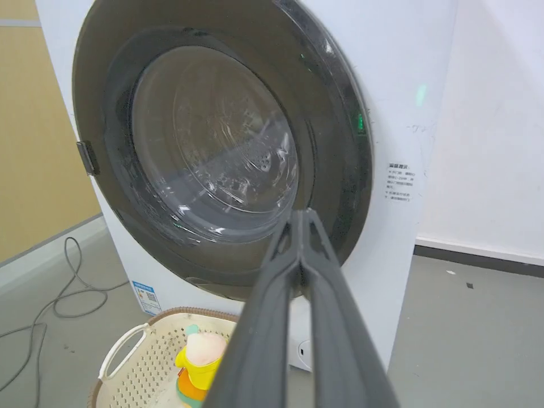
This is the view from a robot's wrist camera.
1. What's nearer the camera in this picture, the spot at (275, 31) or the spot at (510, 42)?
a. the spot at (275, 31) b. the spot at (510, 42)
a.
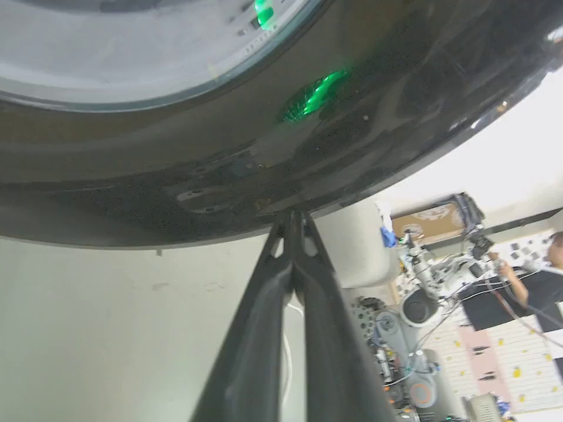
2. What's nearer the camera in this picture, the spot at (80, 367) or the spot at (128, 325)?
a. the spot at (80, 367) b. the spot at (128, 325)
a.
